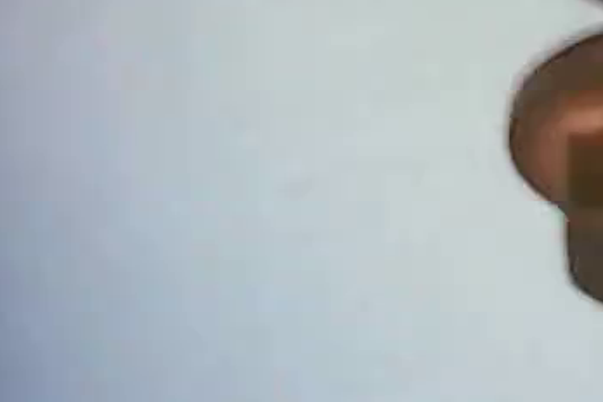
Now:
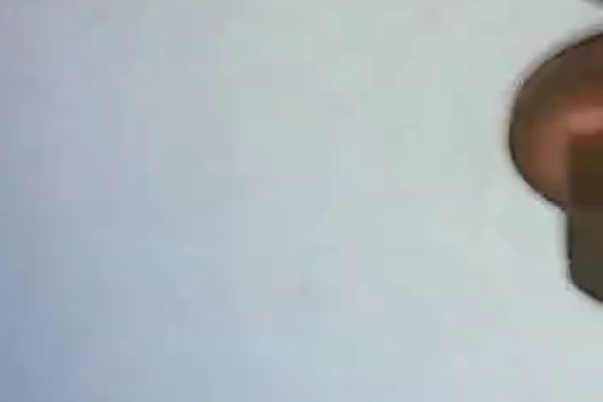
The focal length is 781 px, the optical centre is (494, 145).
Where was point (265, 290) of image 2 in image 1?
[196, 288]
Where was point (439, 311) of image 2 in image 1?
[373, 280]
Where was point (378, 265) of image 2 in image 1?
[306, 246]
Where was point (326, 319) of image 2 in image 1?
[261, 307]
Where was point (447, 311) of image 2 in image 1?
[381, 279]
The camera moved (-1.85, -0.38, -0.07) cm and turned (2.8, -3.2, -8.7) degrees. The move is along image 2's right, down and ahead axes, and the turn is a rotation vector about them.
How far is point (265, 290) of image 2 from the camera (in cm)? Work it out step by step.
Match in image 1: (196, 288)
Lens distortion: small
With the camera's turn undone = (196, 288) rotated by (-2.8, 3.2, 8.7) degrees = (222, 281)
Disparity in x = 222 - 265 = -43 px
Pixels from centre = 222 - 494 = -272 px
Depth = (focal length * move right - pixels from centre * move ahead) / disparity = (781 * (-1.85) - (-272) * (-0.07)) / (-43) = (-1444.85 - 19.04) / (-43) = -1463.89 / (-43) = 34.0 cm
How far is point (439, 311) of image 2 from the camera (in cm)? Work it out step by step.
Match in image 1: (373, 280)
Lens distortion: small
With the camera's turn undone = (373, 280) rotated by (-2.8, 3.2, 8.7) degrees = (394, 302)
Disparity in x = 394 - 439 = -45 px
Pixels from centre = 394 - 494 = -100 px
Depth = (focal length * move right - pixels from centre * move ahead) / disparity = (781 * (-1.85) - (-100) * (-0.07)) / (-45) = (-1444.85 - 7) / (-45) = -1451.85 / (-45) = 32.3 cm
